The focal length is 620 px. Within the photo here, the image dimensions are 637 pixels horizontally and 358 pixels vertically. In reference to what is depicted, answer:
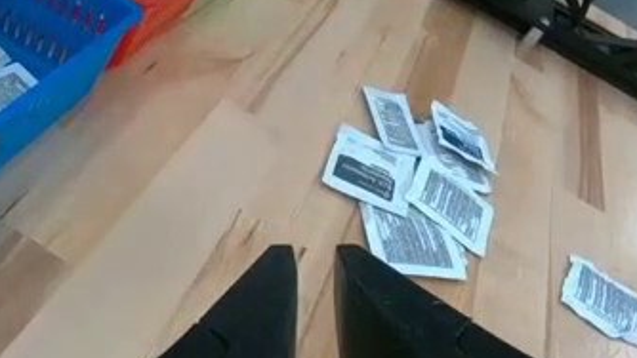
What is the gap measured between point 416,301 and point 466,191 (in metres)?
0.325

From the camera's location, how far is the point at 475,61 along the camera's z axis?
52.8 cm

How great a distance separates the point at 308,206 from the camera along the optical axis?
33.1cm

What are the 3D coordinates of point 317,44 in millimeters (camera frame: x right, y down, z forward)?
(-2, -97, 444)

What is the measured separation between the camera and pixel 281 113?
37.4cm

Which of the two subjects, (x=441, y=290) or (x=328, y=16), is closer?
(x=441, y=290)

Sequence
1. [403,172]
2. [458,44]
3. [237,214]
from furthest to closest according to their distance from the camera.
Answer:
[458,44]
[403,172]
[237,214]

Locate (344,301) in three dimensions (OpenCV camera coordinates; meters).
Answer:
(0.004, 0.019, 0.095)

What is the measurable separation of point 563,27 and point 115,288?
51.2 centimetres

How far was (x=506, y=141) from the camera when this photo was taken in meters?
0.463

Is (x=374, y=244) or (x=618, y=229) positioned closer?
(x=374, y=244)

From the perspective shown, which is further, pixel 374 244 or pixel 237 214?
pixel 374 244

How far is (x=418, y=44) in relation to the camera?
507 millimetres

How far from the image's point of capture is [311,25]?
1.500 ft

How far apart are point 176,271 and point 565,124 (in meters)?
0.373

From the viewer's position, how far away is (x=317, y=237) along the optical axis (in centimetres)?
32.0

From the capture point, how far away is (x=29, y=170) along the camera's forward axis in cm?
26.9

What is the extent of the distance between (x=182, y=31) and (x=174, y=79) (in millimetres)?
50

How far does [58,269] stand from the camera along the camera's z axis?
244 mm

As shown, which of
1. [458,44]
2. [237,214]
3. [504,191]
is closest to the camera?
[237,214]

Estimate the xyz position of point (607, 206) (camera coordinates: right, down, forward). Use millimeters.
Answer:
(205, 20, 462)

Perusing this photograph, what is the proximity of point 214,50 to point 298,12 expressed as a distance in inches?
3.95

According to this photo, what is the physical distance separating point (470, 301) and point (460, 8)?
1.120 ft
